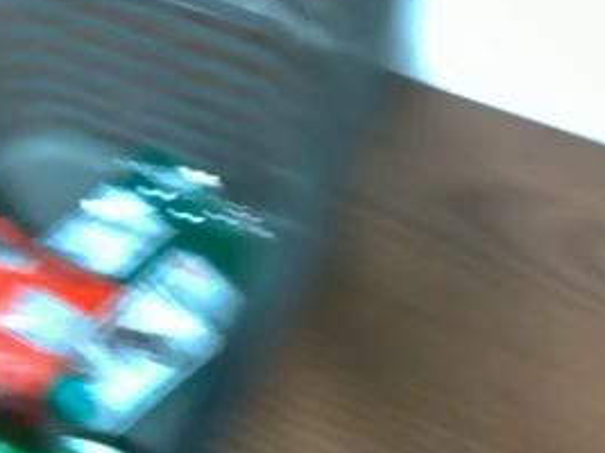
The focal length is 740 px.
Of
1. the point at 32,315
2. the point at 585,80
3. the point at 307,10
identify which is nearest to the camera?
the point at 307,10

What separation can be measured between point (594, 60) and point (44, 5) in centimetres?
38.0

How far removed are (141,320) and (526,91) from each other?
1.155ft

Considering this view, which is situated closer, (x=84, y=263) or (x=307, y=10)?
(x=307, y=10)

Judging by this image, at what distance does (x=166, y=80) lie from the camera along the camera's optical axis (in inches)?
18.01

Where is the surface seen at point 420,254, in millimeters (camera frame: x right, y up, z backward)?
(89, -22, -559)

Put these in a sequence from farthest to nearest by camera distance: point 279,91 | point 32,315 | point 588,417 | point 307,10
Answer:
point 588,417 > point 32,315 > point 279,91 > point 307,10

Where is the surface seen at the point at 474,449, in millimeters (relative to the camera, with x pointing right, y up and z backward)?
(117, -152, -489)

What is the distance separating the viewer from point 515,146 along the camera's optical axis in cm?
61.1

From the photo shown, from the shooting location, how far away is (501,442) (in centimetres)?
49.3

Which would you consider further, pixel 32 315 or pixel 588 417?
pixel 588 417

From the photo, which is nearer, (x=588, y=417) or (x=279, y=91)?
(x=279, y=91)

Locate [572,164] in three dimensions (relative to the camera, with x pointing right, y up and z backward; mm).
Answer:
(220, 50, -605)

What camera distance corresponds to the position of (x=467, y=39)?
0.573 meters

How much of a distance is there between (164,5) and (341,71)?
0.134m

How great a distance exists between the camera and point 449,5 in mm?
552

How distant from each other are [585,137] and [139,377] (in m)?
0.409

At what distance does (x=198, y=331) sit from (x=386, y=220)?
177 millimetres

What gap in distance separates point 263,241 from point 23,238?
0.161 m

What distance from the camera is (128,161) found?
533 millimetres

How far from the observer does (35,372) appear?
0.448 metres

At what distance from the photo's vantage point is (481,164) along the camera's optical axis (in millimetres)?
601

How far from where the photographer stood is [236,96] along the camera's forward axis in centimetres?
43.9
